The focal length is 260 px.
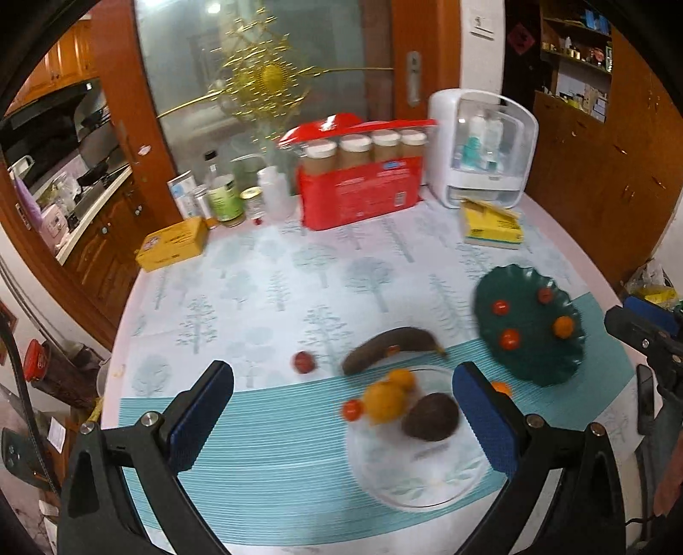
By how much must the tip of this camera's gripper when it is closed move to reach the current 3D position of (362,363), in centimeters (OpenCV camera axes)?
(2.9, 6.2, 20.5)

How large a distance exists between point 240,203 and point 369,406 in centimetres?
52.6

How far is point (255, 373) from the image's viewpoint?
14.01 inches

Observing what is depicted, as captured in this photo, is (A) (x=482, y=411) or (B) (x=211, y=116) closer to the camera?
(A) (x=482, y=411)

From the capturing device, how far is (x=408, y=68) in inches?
18.14

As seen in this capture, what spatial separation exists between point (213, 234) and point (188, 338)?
0.294 metres

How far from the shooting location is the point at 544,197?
1552 mm

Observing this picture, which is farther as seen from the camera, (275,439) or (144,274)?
(144,274)

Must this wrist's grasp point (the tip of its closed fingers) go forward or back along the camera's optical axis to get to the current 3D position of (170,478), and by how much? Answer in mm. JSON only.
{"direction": "back", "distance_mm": 88}

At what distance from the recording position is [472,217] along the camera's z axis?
18.78 inches

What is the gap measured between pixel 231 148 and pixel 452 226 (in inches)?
22.46

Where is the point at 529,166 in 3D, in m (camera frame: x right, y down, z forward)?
(0.467, -0.304, 0.469)

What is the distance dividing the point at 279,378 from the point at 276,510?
189mm

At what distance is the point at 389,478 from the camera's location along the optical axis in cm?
25.3

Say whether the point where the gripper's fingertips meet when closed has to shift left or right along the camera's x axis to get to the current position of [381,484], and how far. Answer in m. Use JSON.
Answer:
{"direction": "right", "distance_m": 0.051}

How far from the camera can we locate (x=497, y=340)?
1.129 feet

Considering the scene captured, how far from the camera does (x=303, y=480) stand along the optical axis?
258mm

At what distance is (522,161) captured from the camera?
0.472 meters

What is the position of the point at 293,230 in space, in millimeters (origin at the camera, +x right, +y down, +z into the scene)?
(-102, -130, 563)

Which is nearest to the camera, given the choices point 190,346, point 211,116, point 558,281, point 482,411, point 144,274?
point 482,411

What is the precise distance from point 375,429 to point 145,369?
0.400 meters

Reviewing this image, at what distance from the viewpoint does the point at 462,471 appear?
9.63 inches

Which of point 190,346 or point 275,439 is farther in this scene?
point 190,346

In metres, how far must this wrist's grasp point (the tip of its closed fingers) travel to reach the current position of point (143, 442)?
0.099

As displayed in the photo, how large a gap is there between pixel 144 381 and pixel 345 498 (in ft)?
1.232

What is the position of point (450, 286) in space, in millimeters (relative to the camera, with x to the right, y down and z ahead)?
(194, -5, 433)

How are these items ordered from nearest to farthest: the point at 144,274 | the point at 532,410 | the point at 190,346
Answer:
the point at 532,410, the point at 190,346, the point at 144,274
